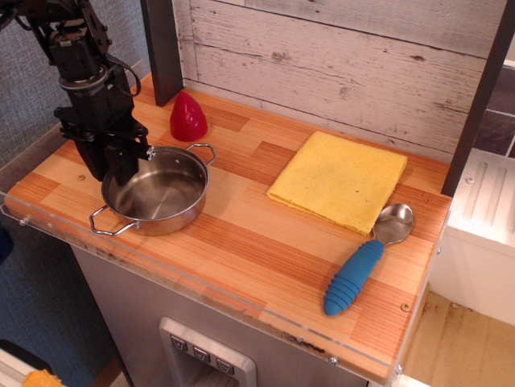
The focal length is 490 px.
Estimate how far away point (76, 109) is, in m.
0.423
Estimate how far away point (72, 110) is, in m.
0.453
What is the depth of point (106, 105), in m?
0.421
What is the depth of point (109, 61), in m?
0.425
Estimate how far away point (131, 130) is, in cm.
42.0
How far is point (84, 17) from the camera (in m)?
0.366
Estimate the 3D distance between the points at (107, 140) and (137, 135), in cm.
4.3
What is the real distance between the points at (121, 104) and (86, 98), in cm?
3.7
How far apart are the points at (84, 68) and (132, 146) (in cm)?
7.7
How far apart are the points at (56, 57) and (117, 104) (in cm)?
6.6
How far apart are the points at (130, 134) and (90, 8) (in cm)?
10.3
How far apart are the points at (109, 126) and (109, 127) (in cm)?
0.1
